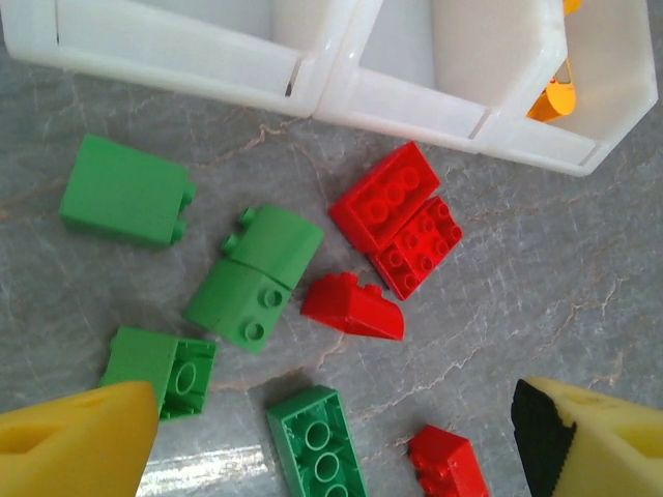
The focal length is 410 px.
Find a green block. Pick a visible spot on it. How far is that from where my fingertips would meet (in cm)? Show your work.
Where the fingertips would meet: at (331, 400), depth ≈ 9.4 cm
Green block: at (309, 425), depth ≈ 18.7 cm
Ahead = object depth − fingertip depth = 18.7 − 9.4 = 9.3 cm
Right of the fingertips ≈ -0.9 cm
Down from the fingertips ≈ 4.6 cm
Total distance = √(ahead² + right² + down²) = √(9.3² + (-0.9)² + 4.6²) = 10.4 cm
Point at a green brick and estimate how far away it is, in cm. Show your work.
Position in the image: (169, 361)
Edges: (108, 364), (207, 385)
Size in the image = √((207 − 108)² + (385 − 364)²) = 101 px
Real size ≈ 4.1 cm
Depth = focal length × real size ÷ size in the image = 410 × 4.1 ÷ 101 = 16.6 cm
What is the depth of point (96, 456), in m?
0.07
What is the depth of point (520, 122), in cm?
24.5
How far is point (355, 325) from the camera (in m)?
0.19
